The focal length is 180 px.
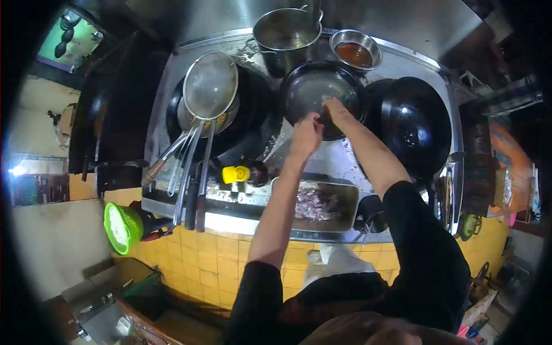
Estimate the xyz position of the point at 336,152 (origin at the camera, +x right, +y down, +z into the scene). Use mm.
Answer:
(193, -73, 602)

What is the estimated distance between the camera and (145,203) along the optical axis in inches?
25.19

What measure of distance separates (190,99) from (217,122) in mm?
140

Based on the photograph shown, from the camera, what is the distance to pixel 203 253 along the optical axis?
1.363 metres

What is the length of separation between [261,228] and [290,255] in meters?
1.082

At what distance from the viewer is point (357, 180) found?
0.592 m

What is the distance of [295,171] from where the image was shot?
1.240 ft

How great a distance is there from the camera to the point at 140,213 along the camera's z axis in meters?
0.899

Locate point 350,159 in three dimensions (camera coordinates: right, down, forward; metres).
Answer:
(0.242, -0.049, 0.596)

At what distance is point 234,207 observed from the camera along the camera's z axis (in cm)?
66.5

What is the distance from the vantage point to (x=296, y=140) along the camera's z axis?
0.399 meters

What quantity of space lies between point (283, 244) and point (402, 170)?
28.2 cm

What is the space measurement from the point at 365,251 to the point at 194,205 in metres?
1.305

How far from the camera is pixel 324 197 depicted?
58.8cm

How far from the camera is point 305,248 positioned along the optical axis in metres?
1.237

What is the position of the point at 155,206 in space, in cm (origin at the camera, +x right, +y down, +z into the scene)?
(-55.2, 14.3, 62.5)

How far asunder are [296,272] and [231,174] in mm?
1237

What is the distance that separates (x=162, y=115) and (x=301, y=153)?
2.323 ft
